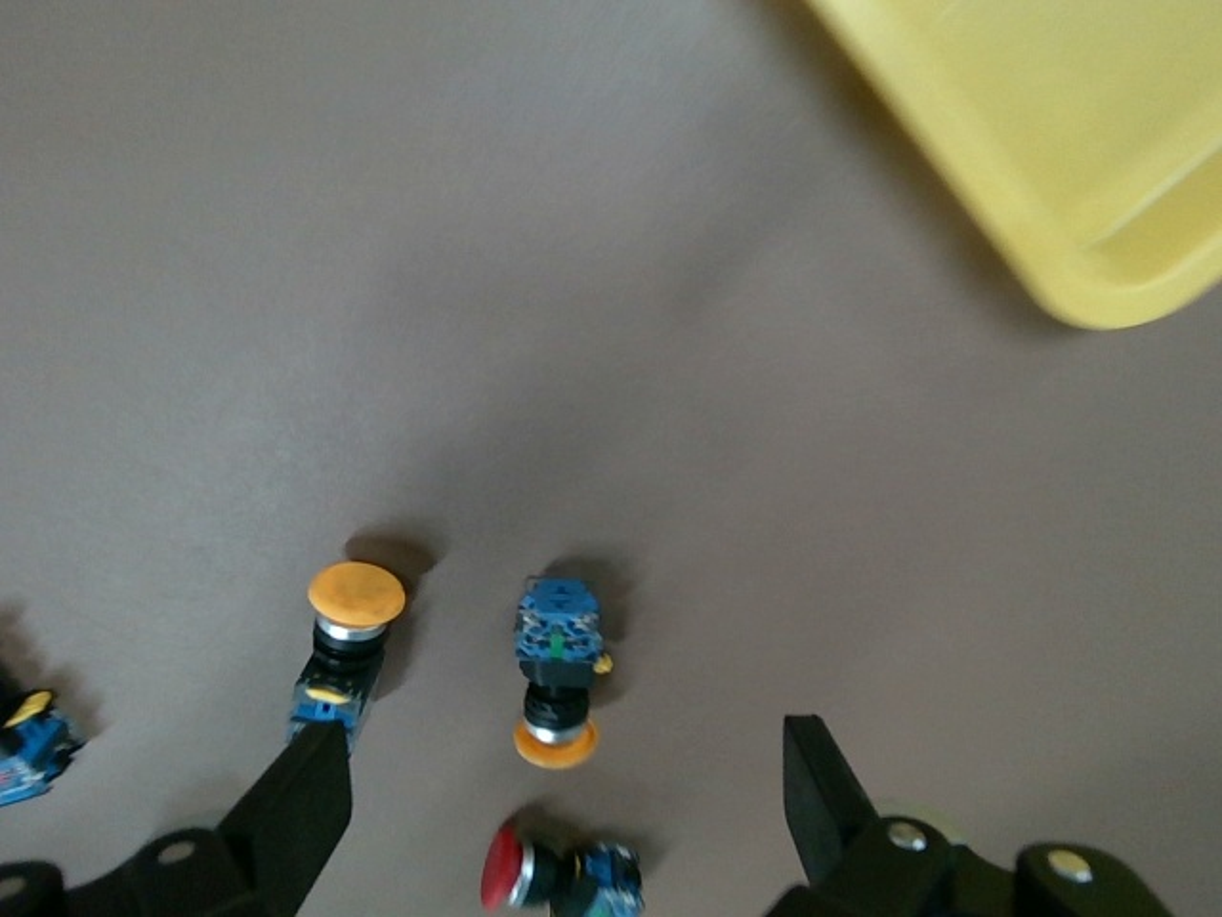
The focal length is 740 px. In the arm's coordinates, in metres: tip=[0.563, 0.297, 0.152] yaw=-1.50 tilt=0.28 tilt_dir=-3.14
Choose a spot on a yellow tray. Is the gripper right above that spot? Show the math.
Yellow tray: pixel (1066, 115)
Spot straight below the gripper: (592, 462)
Offset right in the image ≈ 0.167 m
Offset up in the image ≈ 0.130 m
Image right, in the arm's axes = (cos(yaw), sin(yaw)) = (cos(-1.50), sin(-1.50)) = (0.071, -0.997)
Image up, in the arm's axes = (-sin(yaw), cos(yaw)) = (0.997, 0.071)
Move = offset right · image right + offset up · image up = 0.167 · (0.071, -0.997) + 0.130 · (0.997, 0.071) = (0.141, -0.157) m
Target = tip + move = (0.563, 0.297) + (0.141, -0.157) = (0.704, 0.140) m
Distance to move = √(0.141² + (-0.157)²) = 0.211 m
Lined up (within 0.02 m)? 0.211 ≥ 0.02, so no
